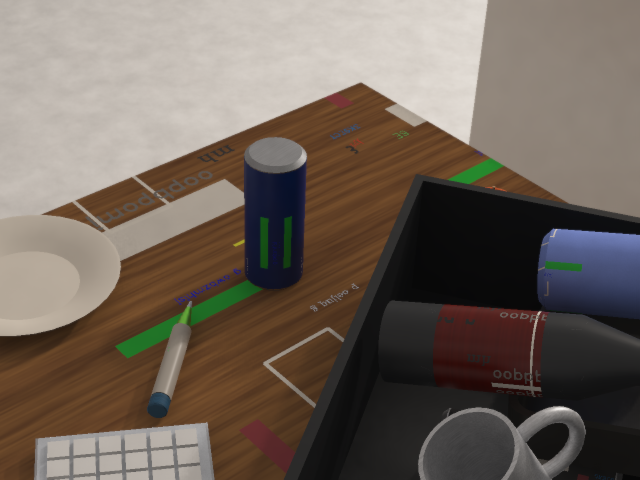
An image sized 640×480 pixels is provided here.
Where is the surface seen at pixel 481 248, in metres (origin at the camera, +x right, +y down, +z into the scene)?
(0.139, 0.007, 1.025)

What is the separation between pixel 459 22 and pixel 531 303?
192.8 centimetres

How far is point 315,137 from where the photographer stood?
4.182 ft

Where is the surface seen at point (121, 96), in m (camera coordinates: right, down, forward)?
(-0.424, -0.307, 2.540)

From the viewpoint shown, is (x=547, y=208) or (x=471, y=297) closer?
(x=547, y=208)

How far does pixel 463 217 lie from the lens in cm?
101.1

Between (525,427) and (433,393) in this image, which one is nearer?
(525,427)

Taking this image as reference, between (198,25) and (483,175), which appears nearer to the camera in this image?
(483,175)

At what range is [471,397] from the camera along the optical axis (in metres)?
0.963

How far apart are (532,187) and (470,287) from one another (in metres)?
0.205

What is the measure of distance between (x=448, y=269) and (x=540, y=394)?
0.795ft

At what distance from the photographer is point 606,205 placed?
146.0cm

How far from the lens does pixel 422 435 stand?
0.928 meters

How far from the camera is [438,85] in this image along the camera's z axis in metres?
2.626

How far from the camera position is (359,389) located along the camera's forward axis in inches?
35.41

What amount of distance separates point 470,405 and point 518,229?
15.6cm

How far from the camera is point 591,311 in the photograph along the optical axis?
90.0 centimetres
